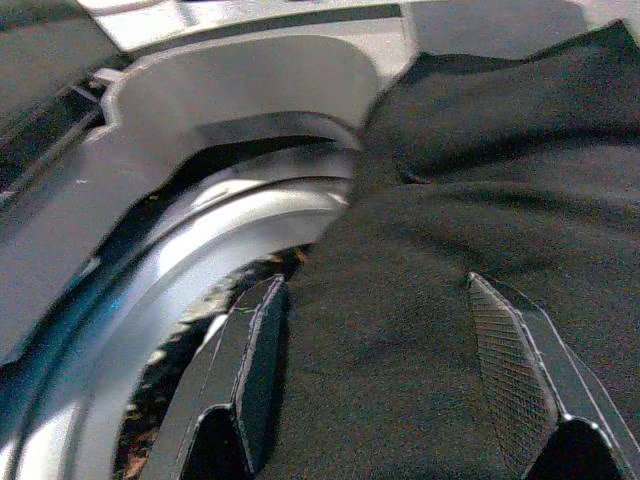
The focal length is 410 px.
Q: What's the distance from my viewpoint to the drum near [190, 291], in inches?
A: Depth: 16.1 inches.
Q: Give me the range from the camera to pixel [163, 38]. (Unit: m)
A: Close to 0.321 meters.
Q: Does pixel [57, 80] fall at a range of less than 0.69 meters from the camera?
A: yep
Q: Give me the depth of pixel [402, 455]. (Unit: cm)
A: Roughly 8.1 centimeters.
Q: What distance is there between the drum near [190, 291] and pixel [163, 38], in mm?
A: Just about 230 millimeters.
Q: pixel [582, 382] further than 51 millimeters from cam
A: yep
